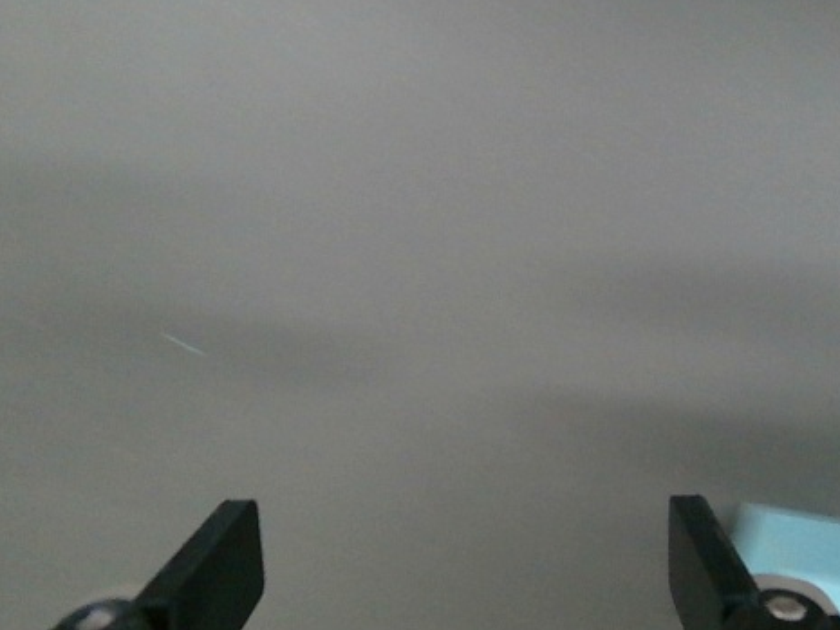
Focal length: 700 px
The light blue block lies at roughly 38 centimeters from the camera.
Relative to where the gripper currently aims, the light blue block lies 18 centimeters right and 10 centimeters down.
